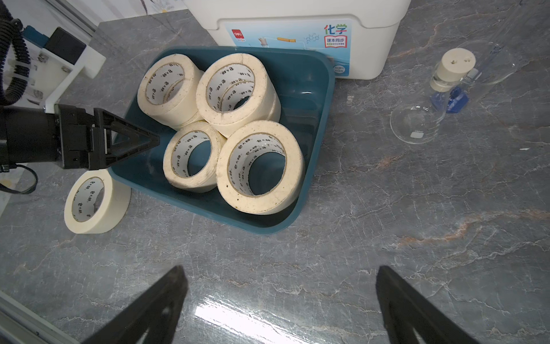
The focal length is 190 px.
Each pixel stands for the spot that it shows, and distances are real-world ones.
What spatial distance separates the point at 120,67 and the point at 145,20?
153 millimetres

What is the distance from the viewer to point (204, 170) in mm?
306

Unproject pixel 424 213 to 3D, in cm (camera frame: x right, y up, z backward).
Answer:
(18.6, -5.5, -24.7)

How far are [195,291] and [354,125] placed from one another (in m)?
0.35

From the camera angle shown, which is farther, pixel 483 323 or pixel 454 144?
pixel 454 144

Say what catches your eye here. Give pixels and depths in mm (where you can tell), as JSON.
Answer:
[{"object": "loose roll", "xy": [98, 220], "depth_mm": 350}, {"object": "clear glass flask", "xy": [416, 125]}, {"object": "white bin", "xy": [297, 45], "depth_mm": 276}]

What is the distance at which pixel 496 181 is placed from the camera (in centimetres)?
23.5

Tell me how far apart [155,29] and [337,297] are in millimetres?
726

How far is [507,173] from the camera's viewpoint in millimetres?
235

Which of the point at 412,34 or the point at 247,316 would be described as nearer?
the point at 247,316

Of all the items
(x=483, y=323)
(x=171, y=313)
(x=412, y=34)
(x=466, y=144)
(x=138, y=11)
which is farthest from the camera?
(x=138, y=11)

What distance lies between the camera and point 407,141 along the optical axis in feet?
0.89

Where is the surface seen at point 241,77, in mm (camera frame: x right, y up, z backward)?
(-62, 137, -317)

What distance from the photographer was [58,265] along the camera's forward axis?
400mm

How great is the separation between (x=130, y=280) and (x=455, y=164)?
21.08 inches

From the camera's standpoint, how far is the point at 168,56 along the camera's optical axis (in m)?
0.36

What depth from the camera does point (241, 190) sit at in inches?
10.05

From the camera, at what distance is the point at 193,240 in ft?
1.08
